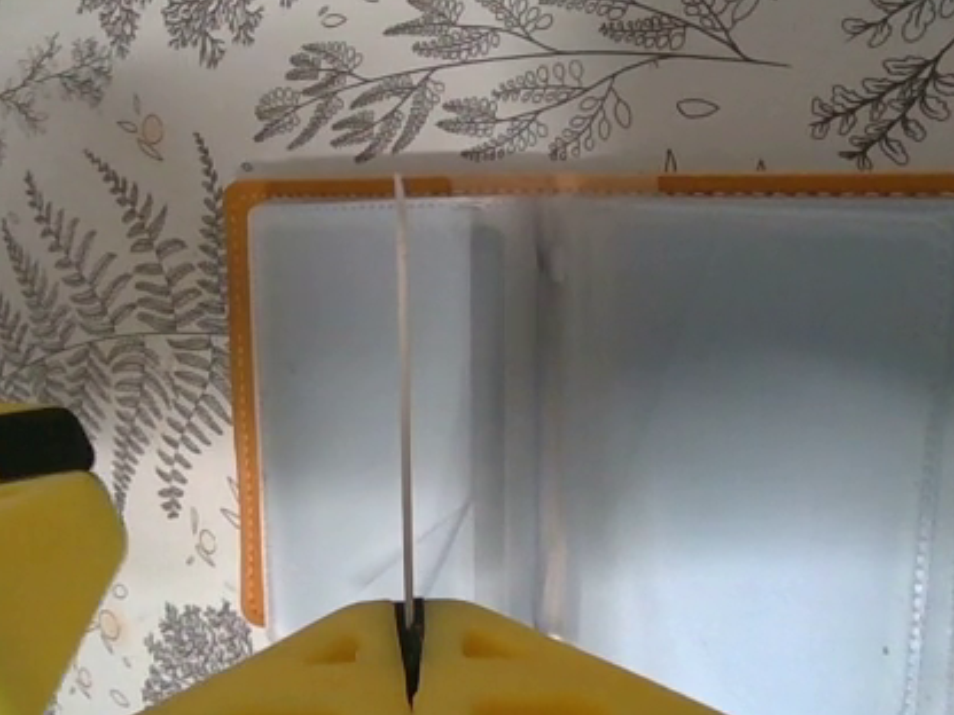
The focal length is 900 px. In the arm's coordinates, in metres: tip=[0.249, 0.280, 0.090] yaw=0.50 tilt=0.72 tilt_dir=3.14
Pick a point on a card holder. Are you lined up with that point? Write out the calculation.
Card holder: pixel (751, 438)
Spot straight below the gripper: (644, 491)
Offset right in the picture ≈ 0.017 m
Offset up in the picture ≈ 0.011 m
Picture right, in the arm's axes = (cos(yaw), sin(yaw)) = (cos(0.50), sin(0.50)) = (0.878, 0.479)
Picture up, in the arm's axes = (-sin(yaw), cos(yaw)) = (-0.479, 0.878)
Move = offset right · picture right + offset up · picture up = 0.017 · (0.878, 0.479) + 0.011 · (-0.479, 0.878) = (0.010, 0.018) m
Target = tip + move = (0.249, 0.280) + (0.010, 0.018) = (0.259, 0.298) m
Length of the move = √(0.010² + 0.018²) = 0.021 m
Lined up (within 0.02 m)? 0.021 ≥ 0.02, so no
